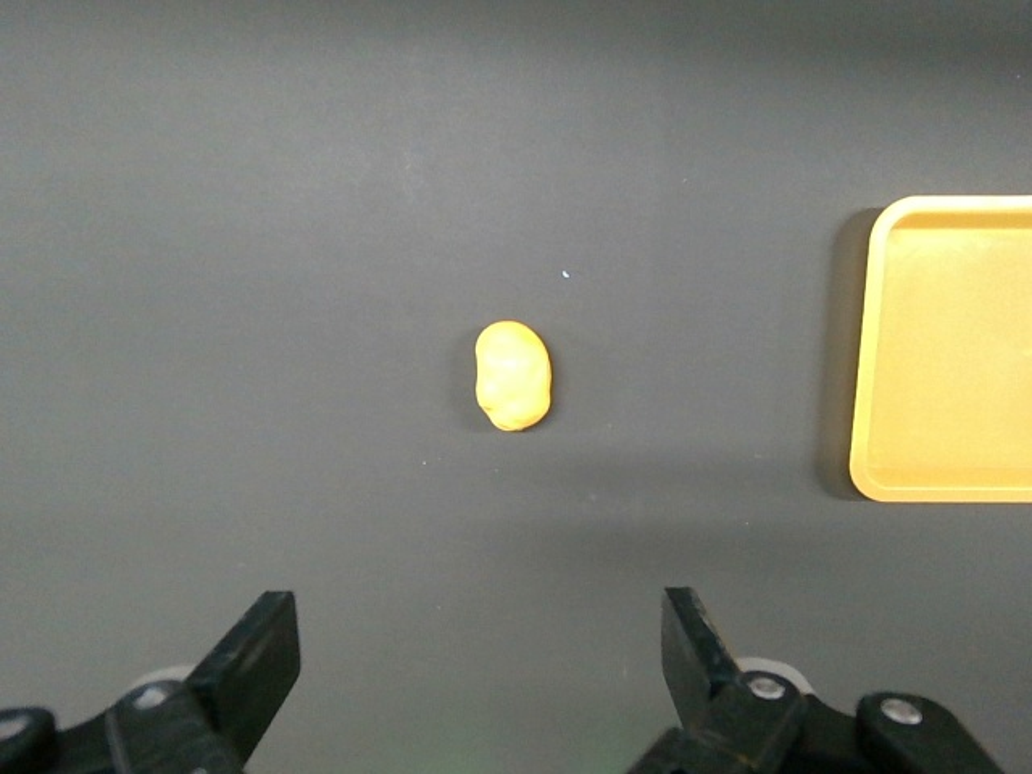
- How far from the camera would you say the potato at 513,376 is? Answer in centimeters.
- 51.8 centimeters
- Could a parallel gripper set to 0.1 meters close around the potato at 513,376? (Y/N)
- Y
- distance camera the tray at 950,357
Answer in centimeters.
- 55.3 centimeters
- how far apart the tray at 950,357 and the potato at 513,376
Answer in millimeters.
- 391 millimeters
